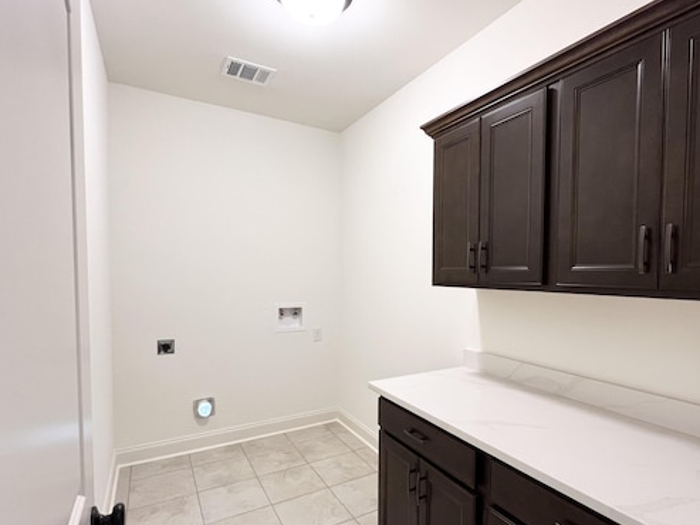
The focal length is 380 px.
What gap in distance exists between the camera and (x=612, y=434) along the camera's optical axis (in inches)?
46.8

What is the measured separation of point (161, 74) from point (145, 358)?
2035 mm

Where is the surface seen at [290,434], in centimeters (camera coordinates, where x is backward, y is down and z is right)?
(-341, 157, -52)

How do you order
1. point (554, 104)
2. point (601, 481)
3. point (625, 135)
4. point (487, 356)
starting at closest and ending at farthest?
point (601, 481) → point (625, 135) → point (554, 104) → point (487, 356)

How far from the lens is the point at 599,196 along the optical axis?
1252 mm

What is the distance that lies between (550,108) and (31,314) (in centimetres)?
163

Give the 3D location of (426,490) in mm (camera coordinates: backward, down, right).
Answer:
(-1449, 919, 313)

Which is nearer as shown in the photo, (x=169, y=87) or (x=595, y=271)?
(x=595, y=271)

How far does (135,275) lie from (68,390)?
8.51ft

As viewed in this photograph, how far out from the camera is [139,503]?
2.46m

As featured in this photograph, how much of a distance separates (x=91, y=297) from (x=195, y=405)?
1660 millimetres

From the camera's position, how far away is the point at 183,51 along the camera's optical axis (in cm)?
255

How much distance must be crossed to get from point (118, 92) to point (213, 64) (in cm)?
86

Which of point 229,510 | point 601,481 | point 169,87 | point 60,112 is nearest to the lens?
point 60,112

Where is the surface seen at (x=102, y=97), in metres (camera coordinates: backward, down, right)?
(-2.69, -1.03, -1.54)

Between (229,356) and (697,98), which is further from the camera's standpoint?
(229,356)

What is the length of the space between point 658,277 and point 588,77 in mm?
741

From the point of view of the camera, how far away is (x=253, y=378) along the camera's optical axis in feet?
11.1

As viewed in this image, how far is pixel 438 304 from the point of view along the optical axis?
242cm

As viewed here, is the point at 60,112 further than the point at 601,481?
No

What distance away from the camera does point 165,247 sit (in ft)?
10.3

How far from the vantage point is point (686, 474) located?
936mm

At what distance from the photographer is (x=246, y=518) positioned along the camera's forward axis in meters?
2.24
